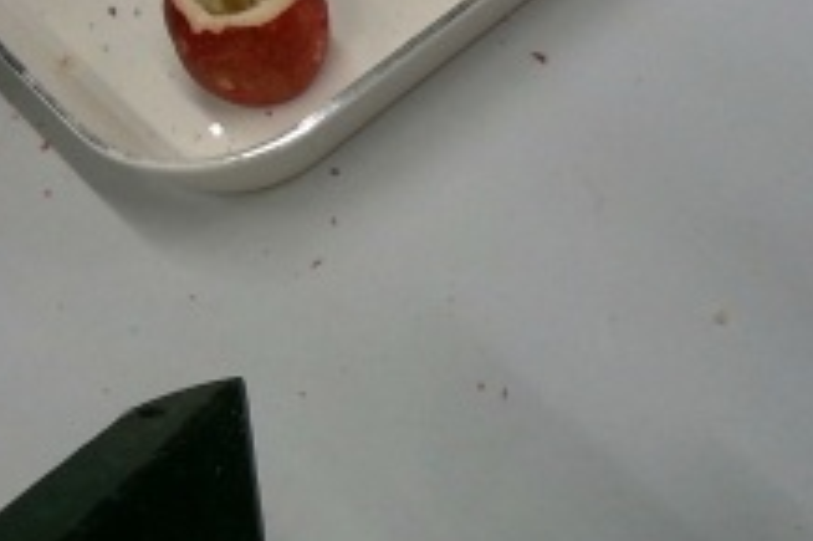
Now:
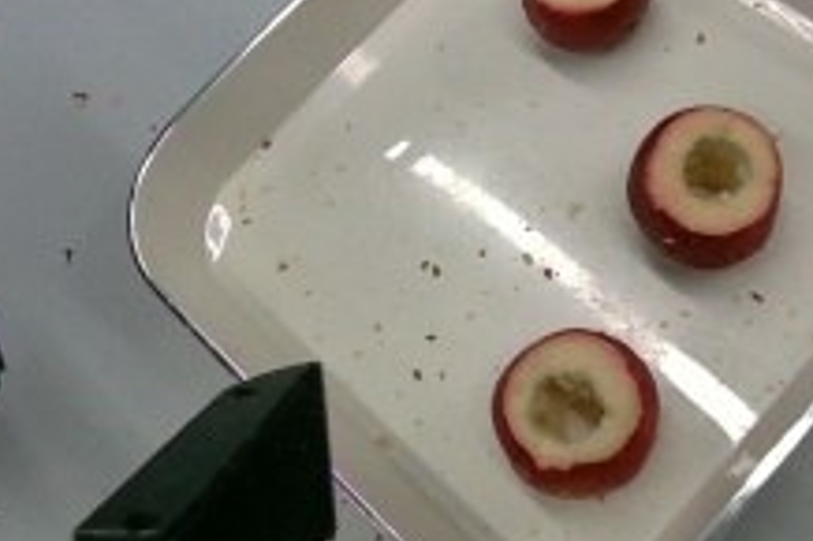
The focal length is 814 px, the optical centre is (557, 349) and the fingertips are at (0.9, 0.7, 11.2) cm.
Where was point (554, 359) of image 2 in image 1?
out of view
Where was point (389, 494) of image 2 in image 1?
[64, 95]
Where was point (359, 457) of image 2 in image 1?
[35, 63]
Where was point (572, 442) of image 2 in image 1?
[232, 21]
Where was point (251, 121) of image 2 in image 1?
out of view
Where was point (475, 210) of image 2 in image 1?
out of view
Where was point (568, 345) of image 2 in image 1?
out of view
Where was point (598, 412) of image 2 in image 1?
[263, 5]
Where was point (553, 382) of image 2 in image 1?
out of view
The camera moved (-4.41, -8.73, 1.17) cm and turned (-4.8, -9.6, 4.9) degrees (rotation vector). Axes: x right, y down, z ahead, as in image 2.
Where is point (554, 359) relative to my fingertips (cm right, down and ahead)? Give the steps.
Same point in image 1: out of view, so can't triangulate
Depth by eye ≈ 14.7 cm
Right of the camera = (x - centre x) * depth / focal length = (554 - 557) * 14.7 / 814 = -0.1 cm
Down from the camera = (y - centre y) * depth / focal length = (359 - 349) * 14.7 / 814 = 0.2 cm
Offset = (right, down, depth) - fingertips = (-0.1, 0.2, 14.7) - (0.9, 0.7, 11.2) = (-1.0, -0.5, 3.5) cm
Would the fingertips close on that exact spot? no
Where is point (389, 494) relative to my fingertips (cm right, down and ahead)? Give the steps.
Same point in image 1: (64, 95)
Lens distortion: small
With the camera's turn undone = (64, 95) rotated by (4.8, 9.6, -4.9) degrees = (204, 78)
Disparity in y = 78 - 494 = -416 px
Pixels from centre = 78 - 349 = -271 px
Depth = (focal length * move down - pixels from centre * move ahead) / disparity = (814 * (-8.73) - (-271) * 1.17) / (-416) = (-7106.22 - (-317.07)) / (-416) = -6789.15 / (-416) = 16.3 cm
Right of the camera = (x - centre x) * depth / focal length = (389 - 557) * 16.3 / 814 = -3.4 cm
Down from the camera = (y - centre y) * depth / focal length = (494 - 349) * 16.3 / 814 = 2.9 cm
Offset = (right, down, depth) - fingertips = (-3.4, 2.9, 16.3) - (0.9, 0.7, 11.2) = (-4.3, 2.2, 5.1) cm
Would the fingertips close on that exact spot? no
